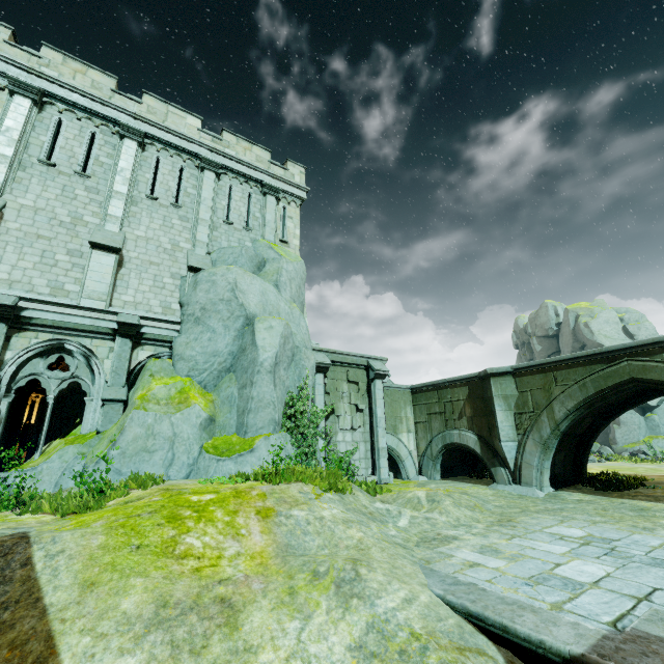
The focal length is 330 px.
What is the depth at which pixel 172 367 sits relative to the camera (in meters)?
11.9

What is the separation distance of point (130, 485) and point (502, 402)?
1353 cm

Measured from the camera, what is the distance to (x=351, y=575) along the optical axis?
481cm

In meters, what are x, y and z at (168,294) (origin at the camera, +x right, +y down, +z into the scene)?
(-6.37, -1.48, 12.94)

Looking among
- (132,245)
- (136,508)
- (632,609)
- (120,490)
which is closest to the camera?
(632,609)

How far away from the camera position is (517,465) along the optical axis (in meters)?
13.4

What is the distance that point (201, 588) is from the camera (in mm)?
4398

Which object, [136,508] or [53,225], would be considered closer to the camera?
[136,508]

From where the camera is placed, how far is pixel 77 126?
13109mm

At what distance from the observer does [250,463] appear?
32.8 feet

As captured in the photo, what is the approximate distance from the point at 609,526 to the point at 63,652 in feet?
34.9

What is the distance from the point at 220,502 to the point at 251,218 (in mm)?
13459

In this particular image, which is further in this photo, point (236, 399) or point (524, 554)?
point (236, 399)

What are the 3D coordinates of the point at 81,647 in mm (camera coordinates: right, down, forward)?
(-2591, 3267, 3434)

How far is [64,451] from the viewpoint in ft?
31.4

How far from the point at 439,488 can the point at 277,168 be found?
57.8ft

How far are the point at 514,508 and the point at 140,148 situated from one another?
19.6m

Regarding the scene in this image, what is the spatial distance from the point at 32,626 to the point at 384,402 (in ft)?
49.2

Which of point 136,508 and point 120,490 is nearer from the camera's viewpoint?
point 136,508

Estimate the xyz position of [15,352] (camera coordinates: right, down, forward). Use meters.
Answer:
(-9.55, 0.61, 10.00)

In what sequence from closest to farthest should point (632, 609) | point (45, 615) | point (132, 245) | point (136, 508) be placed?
point (45, 615), point (632, 609), point (136, 508), point (132, 245)

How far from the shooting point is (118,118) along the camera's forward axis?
545 inches

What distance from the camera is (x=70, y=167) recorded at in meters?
12.6
